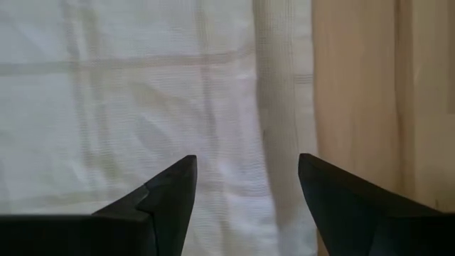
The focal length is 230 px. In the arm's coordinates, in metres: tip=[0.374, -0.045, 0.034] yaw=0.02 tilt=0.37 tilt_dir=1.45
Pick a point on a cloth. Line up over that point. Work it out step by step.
Cloth: pixel (139, 78)
Where the gripper would land: (239, 157)
Error right in the image ≈ -0.062 m
Error up in the image ≈ 0.049 m
Image right, in the arm's axes = (cos(yaw), sin(yaw)) = (cos(0.02), sin(0.02)) = (1.000, 0.020)
Image up, in the arm's axes = (-sin(yaw), cos(yaw)) = (-0.020, 1.000)
Move = error right × image right + error up × image up = -0.062 × (1.000, 0.020) + 0.049 × (-0.020, 1.000) = (-0.063, 0.048) m
New position = tip + move = (0.374, -0.045) + (-0.063, 0.048) = (0.311, 0.003) m
Length of the move = √((-0.063)² + 0.048²) = 0.079 m
Lined up before the move (within 0.02 m)? 0.079 ≥ 0.02, so no
